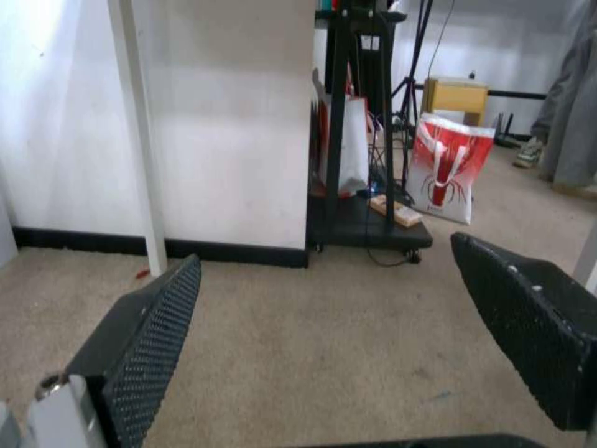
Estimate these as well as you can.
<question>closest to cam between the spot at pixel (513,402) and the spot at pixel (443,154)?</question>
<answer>The spot at pixel (513,402)</answer>
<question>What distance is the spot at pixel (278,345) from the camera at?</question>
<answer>703 mm</answer>
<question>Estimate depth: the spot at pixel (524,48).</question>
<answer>2682 mm</answer>
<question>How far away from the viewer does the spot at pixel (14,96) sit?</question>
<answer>804 mm</answer>
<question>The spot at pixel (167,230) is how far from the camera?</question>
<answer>924 mm</answer>
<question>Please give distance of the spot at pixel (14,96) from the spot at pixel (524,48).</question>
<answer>3476 mm</answer>
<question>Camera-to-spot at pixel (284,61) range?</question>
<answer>769 mm</answer>
